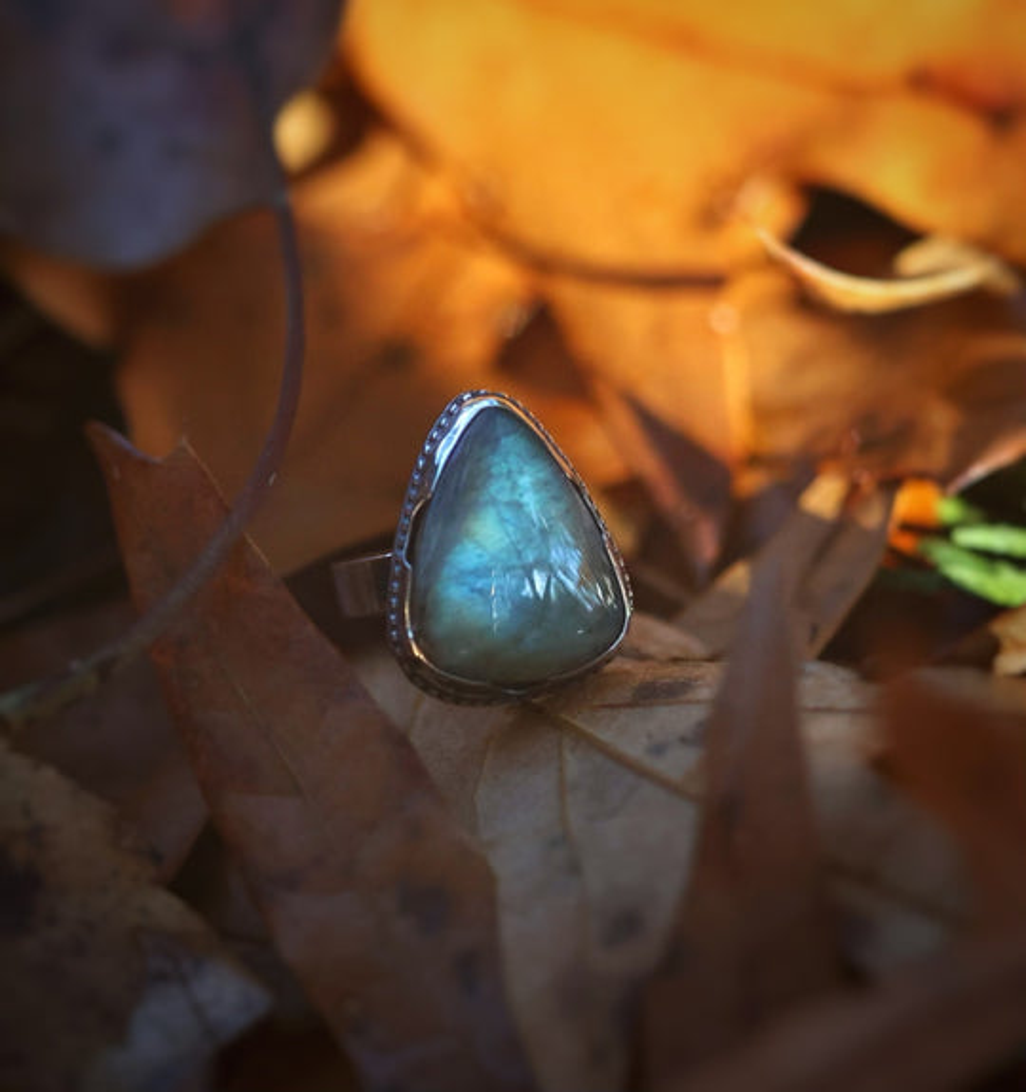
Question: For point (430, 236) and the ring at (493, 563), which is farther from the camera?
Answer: point (430, 236)

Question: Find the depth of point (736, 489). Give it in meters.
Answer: 0.163 meters

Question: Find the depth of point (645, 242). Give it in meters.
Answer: 0.171 meters

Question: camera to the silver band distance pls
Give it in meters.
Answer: 0.147 meters

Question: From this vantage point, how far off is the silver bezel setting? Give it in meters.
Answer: 0.142 meters

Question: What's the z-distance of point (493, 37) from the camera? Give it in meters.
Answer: 0.172 meters

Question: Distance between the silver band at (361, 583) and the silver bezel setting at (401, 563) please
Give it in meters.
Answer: 0.006 meters

